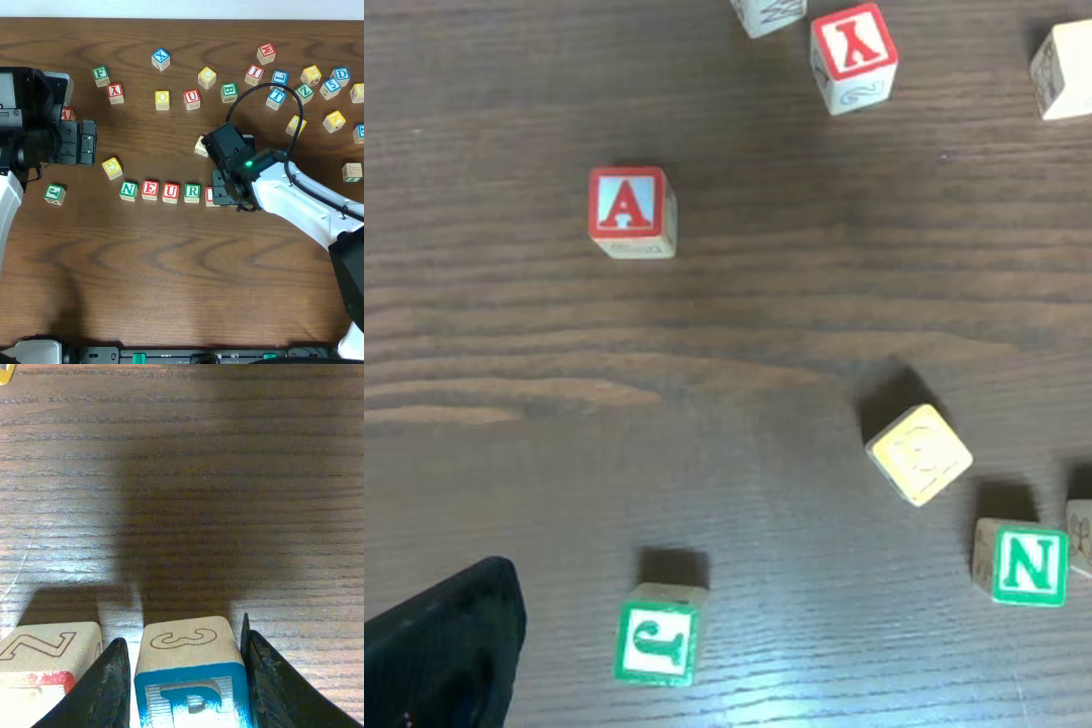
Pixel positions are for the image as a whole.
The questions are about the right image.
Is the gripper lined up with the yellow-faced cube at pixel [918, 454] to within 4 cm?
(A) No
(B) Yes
A
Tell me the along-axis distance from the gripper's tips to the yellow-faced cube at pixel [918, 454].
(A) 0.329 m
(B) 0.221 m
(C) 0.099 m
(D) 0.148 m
D
